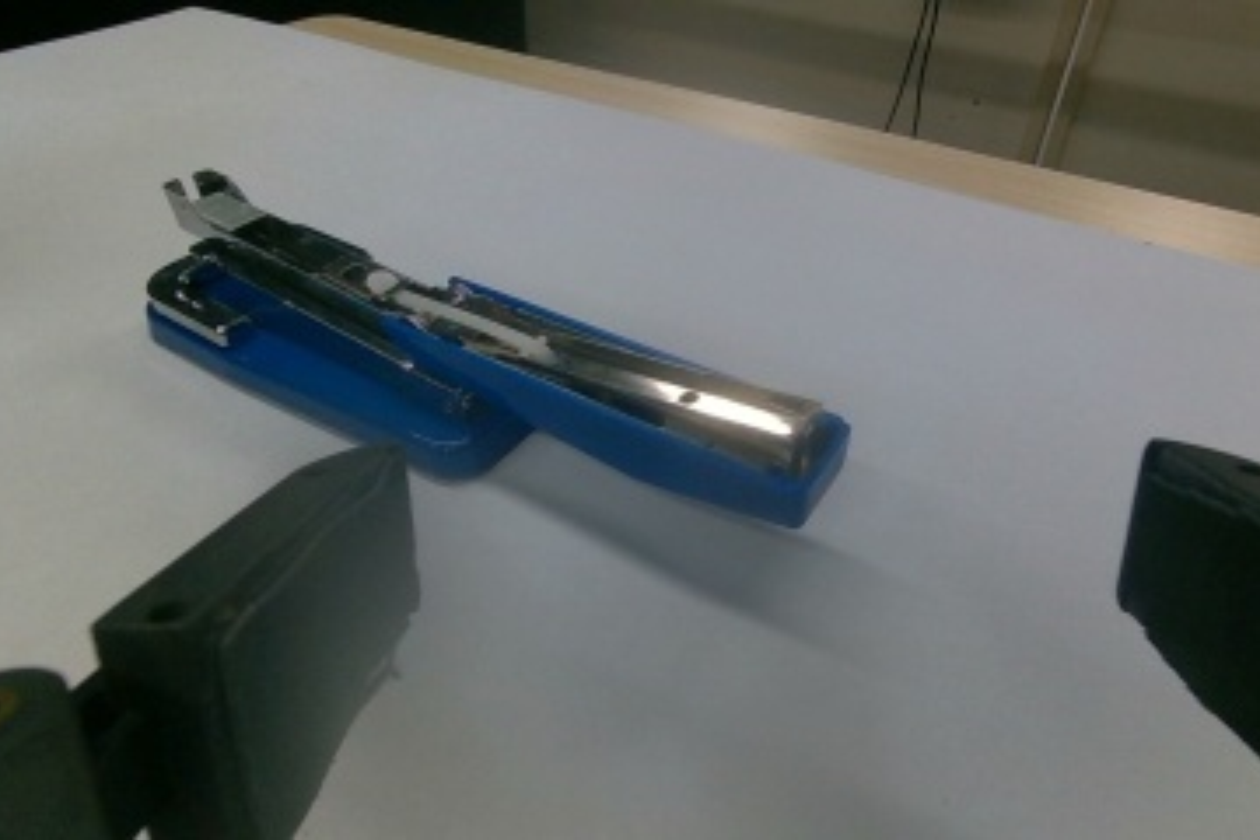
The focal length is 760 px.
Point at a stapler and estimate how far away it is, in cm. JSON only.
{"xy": [439, 369], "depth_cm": 18.3}
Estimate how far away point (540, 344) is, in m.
0.176
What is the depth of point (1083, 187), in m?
0.367
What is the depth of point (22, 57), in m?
0.415
